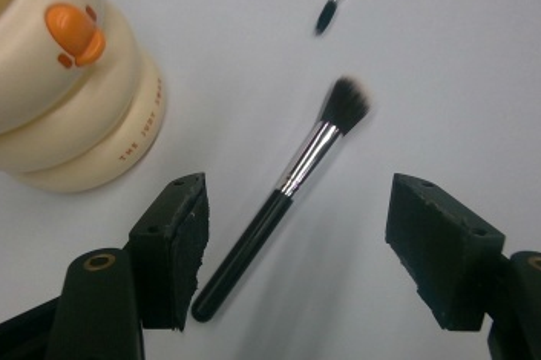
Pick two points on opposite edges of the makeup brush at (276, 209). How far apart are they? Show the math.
Real size ≈ 15.5 cm
Edge pixels: (202, 321), (357, 88)
Size in pixels = √((357 − 202)² + (321 − 88)²) = 280 px
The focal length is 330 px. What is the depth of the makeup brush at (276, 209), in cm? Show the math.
Depth = focal length × real size / size in pixels = 330 × 15.5 / 280 = 18.3 cm
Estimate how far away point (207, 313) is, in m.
0.163
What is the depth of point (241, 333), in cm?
16.3
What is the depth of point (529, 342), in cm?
5.0
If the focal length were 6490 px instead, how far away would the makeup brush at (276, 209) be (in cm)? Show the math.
Depth = focal length × real size / size in pixels = 6490 × 15.5 / 280 = 359.3 cm
